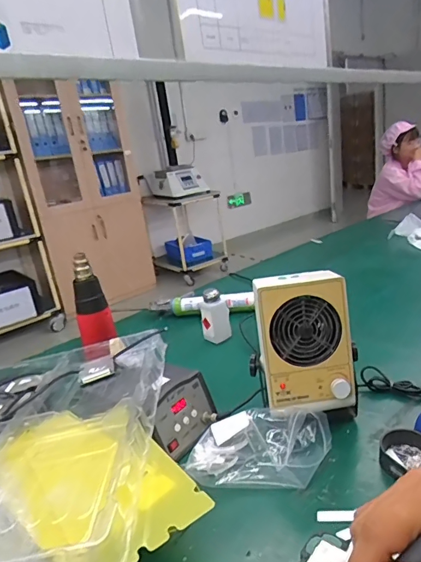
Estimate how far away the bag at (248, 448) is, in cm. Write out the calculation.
Opposite edges: (193, 447), (330, 449)
Real size ≈ 20.8 cm
Size in pixels = √((330 - 193)² + (449 - 447)²) = 137 px
Focal length ≈ 420 px
Depth = focal length · real size / size in pixels = 420 · 20.8 / 137 = 63.8 cm
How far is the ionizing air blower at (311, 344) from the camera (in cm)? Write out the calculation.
Opposite edges: (318, 270), (329, 415)
Real size ≈ 24.2 cm
Size in pixels = √((329 - 318)² + (415 - 270)²) = 145 px
Depth = focal length · real size / size in pixels = 420 · 24.2 / 145 = 70.1 cm
